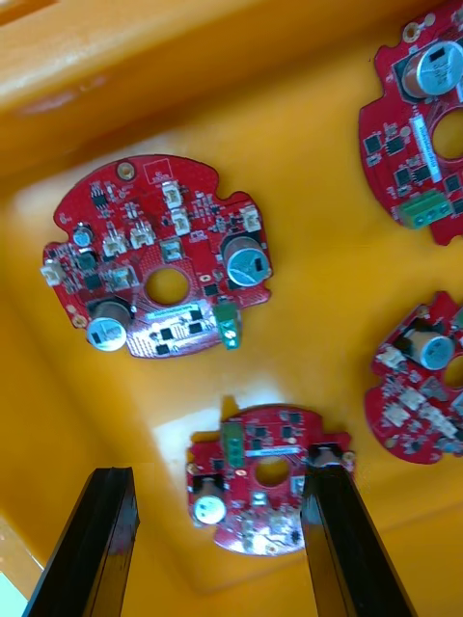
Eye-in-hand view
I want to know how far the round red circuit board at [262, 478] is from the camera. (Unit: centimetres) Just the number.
20.8
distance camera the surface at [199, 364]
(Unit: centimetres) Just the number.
18.6
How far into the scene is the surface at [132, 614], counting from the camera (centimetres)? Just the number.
18.0
